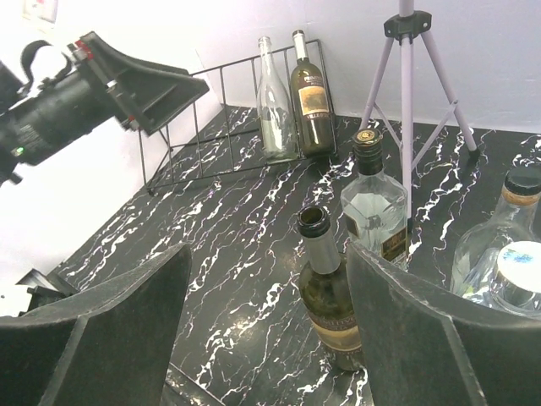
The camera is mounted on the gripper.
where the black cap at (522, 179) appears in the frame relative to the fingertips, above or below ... above
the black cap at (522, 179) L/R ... right
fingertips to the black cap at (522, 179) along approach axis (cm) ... 12.2
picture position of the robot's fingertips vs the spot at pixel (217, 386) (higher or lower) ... higher
